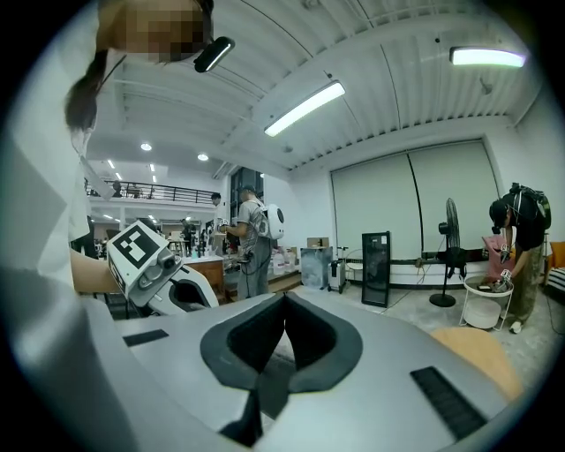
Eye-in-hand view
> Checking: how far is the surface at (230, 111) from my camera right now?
approximately 1.60 metres
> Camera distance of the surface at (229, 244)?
approximately 6.34 metres
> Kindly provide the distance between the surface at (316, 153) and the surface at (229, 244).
approximately 5.56 metres
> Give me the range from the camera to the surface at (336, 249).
approximately 2.99 metres
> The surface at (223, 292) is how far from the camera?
approximately 2.00 metres
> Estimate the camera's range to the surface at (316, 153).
approximately 2.99 metres
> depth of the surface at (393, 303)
approximately 1.54 metres
